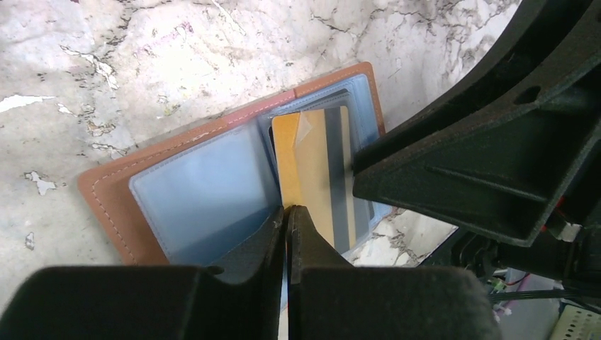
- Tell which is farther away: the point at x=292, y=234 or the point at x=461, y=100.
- The point at x=461, y=100 is further away.
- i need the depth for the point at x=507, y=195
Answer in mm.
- Depth: 138 mm.
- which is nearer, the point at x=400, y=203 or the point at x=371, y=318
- It's the point at x=371, y=318.
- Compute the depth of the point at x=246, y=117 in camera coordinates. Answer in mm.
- Approximately 142 mm.
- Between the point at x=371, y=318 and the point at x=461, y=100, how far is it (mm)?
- About 151 mm apart.
